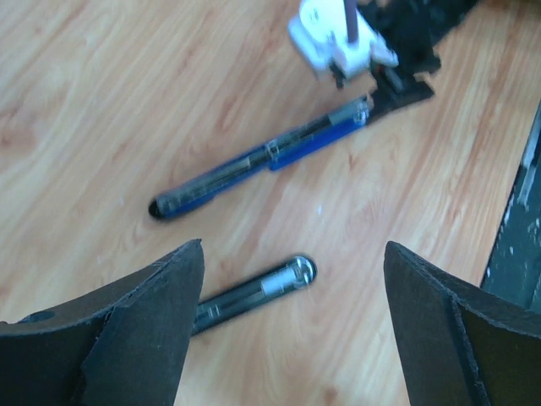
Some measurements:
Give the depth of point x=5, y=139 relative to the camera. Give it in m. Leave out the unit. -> 0.416
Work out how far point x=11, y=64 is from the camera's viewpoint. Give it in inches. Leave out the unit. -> 17.2
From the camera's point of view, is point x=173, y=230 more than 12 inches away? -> Yes.
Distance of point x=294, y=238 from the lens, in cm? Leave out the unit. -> 41.4
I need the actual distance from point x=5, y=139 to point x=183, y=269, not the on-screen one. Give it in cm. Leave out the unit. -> 40.1
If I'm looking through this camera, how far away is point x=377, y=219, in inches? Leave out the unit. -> 16.8
